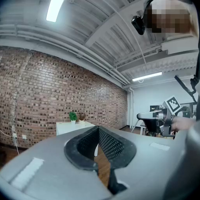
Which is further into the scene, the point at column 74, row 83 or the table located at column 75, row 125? the point at column 74, row 83
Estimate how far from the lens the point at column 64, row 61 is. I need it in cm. approx. 125.4 centimeters
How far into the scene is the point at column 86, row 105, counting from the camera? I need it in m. approx. 1.672 meters
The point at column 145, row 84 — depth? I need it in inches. approx. 95.8 inches
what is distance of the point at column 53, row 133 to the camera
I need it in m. approx. 0.992 meters
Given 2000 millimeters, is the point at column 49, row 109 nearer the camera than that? yes
